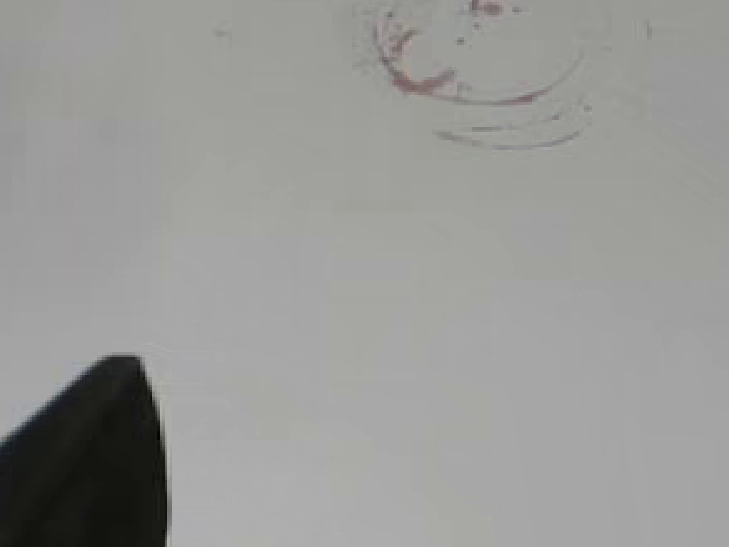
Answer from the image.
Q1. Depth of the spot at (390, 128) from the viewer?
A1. 42.7 cm

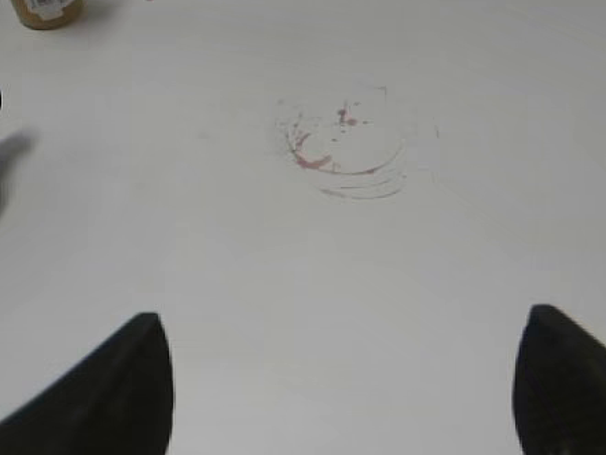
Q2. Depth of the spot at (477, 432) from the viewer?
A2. 32.4 cm

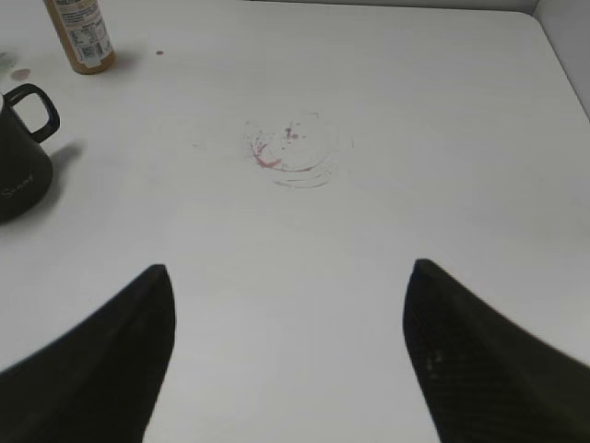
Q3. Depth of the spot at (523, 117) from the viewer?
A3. 48.5 cm

